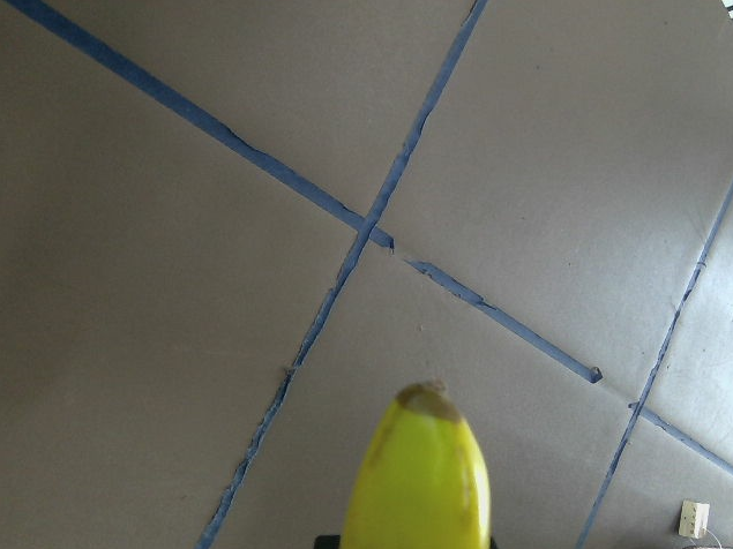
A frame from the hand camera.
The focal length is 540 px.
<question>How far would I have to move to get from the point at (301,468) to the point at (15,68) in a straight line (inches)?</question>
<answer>Looks like 11.2 inches.</answer>
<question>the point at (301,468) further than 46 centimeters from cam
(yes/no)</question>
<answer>No.</answer>
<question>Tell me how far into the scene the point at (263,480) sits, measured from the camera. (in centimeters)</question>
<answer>I'd say 35.4 centimeters.</answer>
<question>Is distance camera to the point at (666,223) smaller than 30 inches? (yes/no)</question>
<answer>Yes.</answer>
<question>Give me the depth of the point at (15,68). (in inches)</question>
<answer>It's roughly 10.0 inches from the lens.</answer>
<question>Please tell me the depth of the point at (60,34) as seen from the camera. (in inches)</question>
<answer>Around 10.3 inches.</answer>
